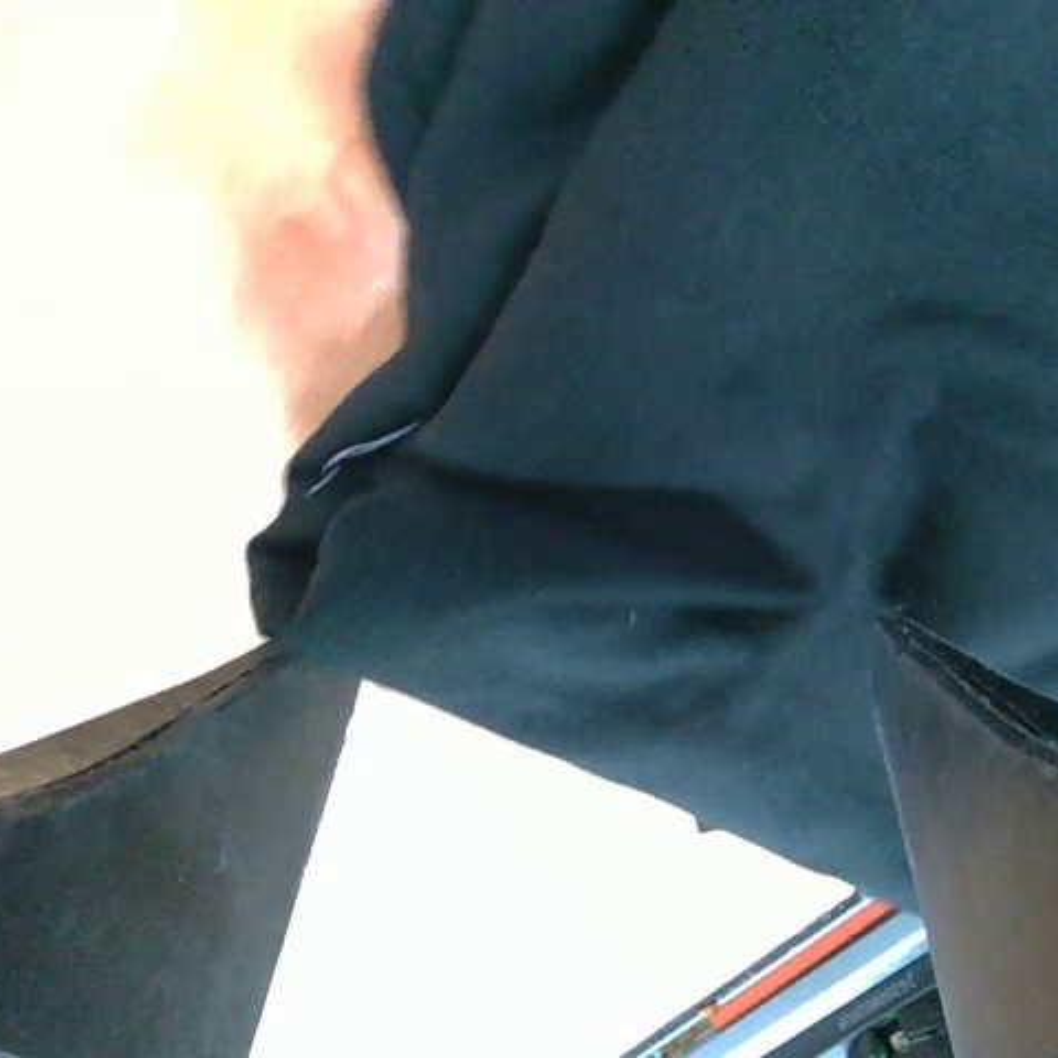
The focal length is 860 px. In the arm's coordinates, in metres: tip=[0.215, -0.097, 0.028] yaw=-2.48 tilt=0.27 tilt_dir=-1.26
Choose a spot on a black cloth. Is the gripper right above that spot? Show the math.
Black cloth: pixel (832, 331)
Where the gripper would land: (610, 636)
Error right in the picture ≈ 0.037 m
Error up in the picture ≈ 0.049 m
Picture right, in the arm's axes = (cos(yaw), sin(yaw)) = (cos(-2.48), sin(-2.48)) = (-0.789, -0.614)
Picture up, in the arm's axes = (-sin(yaw), cos(yaw)) = (0.614, -0.789)
Move = error right * picture right + error up * picture up = 0.037 * (-0.789, -0.614) + 0.049 * (0.614, -0.789) = (0.001, -0.061) m
Target = tip + move = (0.215, -0.097) + (0.001, -0.061) = (0.216, -0.158) m
Length of the move = sqrt(0.001^2 + (-0.061)^2) = 0.061 m
Lined up (within 0.02 m)? 0.061 >= 0.02, so no
